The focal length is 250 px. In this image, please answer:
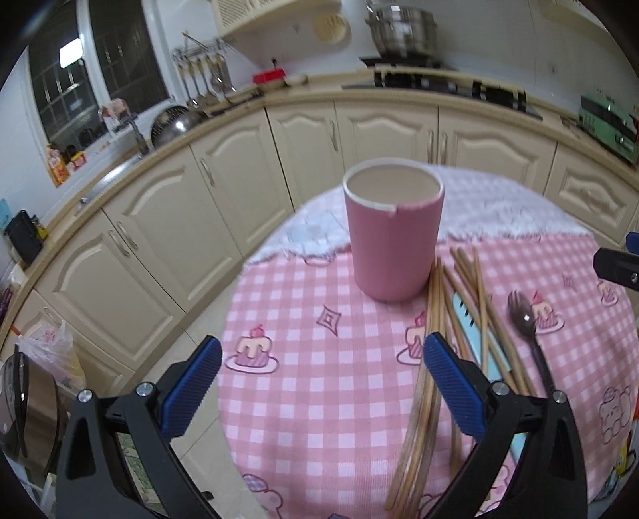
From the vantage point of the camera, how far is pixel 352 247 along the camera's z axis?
220 mm

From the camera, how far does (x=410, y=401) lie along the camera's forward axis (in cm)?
16.5

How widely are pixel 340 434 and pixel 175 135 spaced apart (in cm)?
119.7

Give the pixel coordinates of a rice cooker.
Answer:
[16,403]

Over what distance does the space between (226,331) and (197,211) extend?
2.945 feet

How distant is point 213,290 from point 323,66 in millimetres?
1514

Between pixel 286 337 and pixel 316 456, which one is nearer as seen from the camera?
pixel 316 456

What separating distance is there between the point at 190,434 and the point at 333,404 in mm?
980

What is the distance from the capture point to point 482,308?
0.197m

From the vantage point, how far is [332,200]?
367 mm

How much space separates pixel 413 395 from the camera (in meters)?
0.168

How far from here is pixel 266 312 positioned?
0.249 m

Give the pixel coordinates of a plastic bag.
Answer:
(48, 339)

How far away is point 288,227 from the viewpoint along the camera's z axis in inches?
13.34

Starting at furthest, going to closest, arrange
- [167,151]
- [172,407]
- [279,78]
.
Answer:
[279,78] > [167,151] > [172,407]

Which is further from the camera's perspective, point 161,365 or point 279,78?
point 279,78

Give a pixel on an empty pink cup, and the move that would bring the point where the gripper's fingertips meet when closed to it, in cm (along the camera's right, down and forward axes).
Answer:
[393, 236], offset (5.2, -5.7, 4.0)

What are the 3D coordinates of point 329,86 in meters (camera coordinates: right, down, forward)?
(0.037, -0.873, 0.953)

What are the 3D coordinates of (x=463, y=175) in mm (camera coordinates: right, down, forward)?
(252, -163, 362)

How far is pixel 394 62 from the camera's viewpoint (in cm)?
65.7
